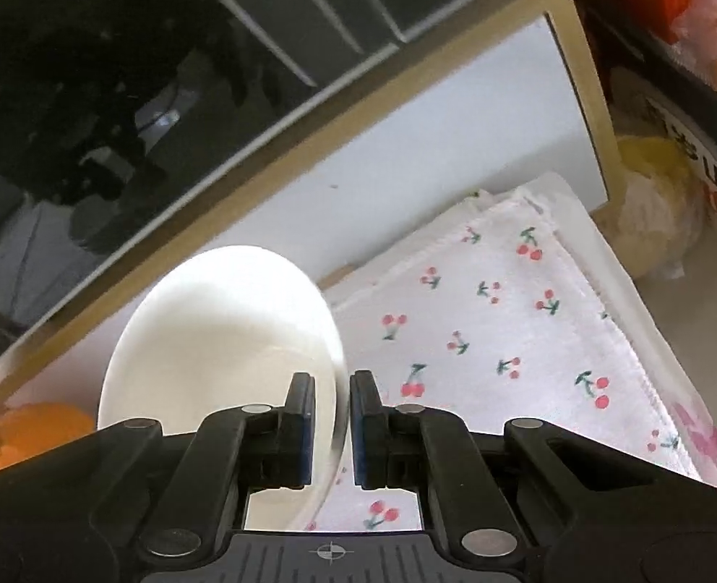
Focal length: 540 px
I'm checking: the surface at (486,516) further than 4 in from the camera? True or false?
False
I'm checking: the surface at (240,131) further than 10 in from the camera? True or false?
False
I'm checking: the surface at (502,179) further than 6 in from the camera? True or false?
True
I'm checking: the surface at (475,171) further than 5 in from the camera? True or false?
True
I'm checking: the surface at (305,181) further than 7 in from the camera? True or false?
True
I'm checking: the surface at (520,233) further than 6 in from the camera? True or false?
True
